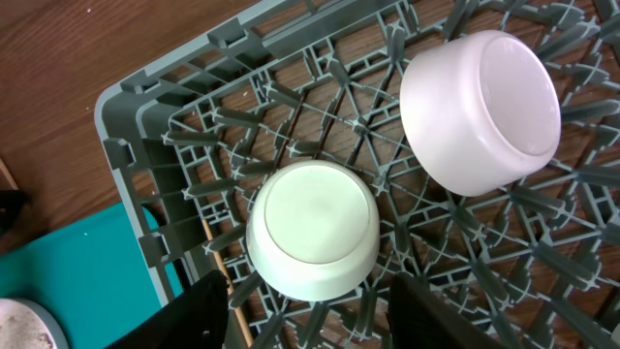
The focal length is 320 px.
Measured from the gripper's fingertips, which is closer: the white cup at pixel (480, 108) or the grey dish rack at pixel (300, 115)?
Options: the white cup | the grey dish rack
the white cup
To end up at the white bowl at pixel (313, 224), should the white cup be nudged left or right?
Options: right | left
left
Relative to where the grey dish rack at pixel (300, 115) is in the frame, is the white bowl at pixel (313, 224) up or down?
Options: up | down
down
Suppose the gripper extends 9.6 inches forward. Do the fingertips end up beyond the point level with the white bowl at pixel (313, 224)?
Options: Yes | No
Yes
